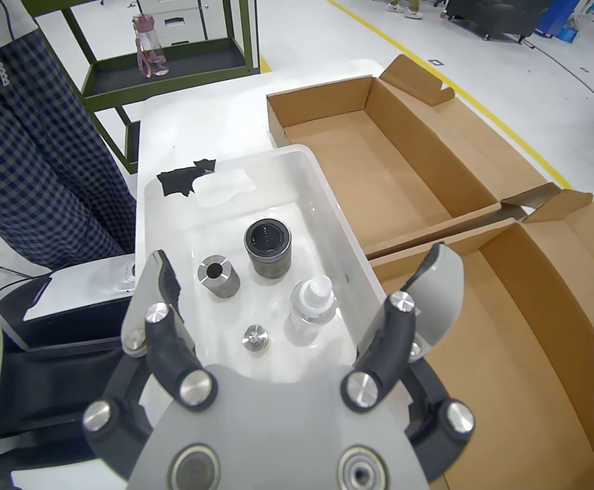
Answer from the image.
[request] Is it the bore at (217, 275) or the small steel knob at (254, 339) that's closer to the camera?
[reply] The small steel knob.
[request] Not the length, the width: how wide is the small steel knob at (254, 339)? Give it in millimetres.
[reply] 26 mm.
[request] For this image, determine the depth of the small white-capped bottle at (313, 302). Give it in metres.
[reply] 0.157 m.
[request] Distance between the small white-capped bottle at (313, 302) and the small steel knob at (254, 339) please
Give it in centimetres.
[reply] 9.3 cm.
